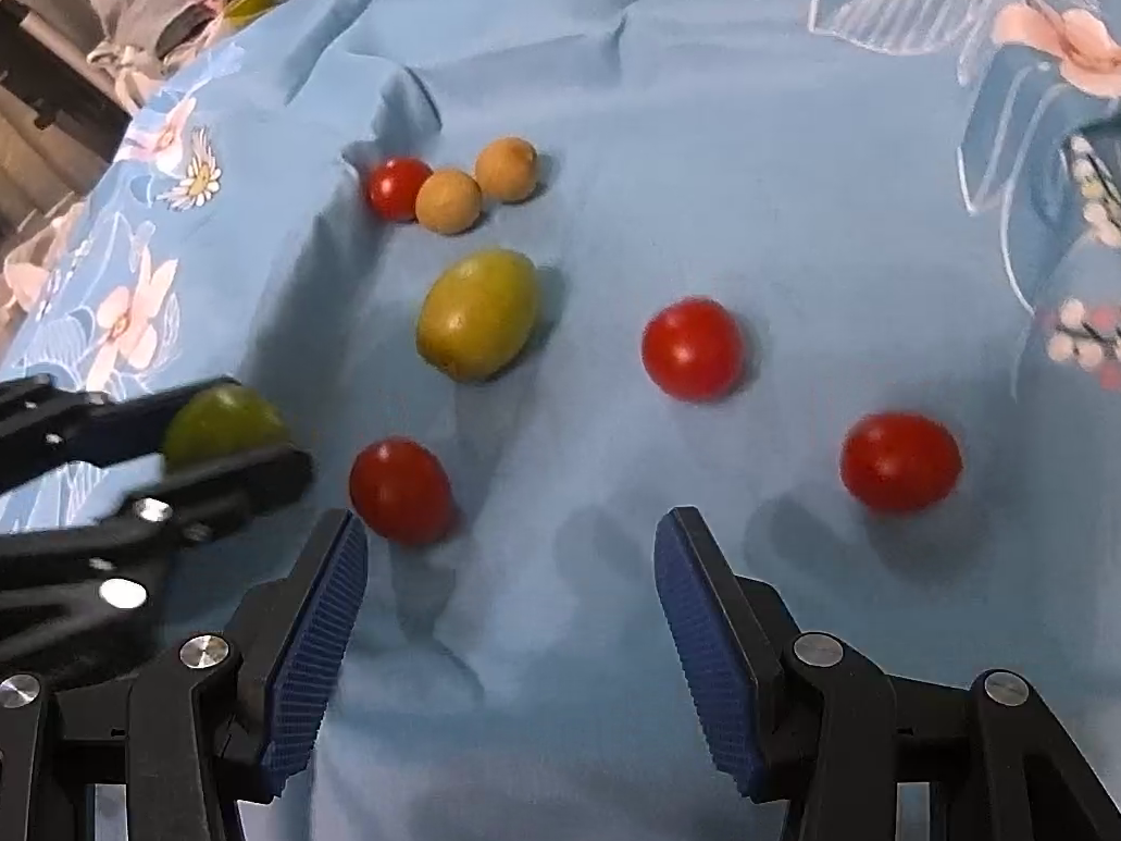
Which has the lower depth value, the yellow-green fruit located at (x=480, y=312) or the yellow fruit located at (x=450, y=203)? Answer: yellow-green fruit
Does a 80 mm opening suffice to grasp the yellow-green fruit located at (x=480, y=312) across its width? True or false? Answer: true
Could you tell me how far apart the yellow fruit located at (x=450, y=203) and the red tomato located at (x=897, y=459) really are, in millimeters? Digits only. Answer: 186
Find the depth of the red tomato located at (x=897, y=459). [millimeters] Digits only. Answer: 136
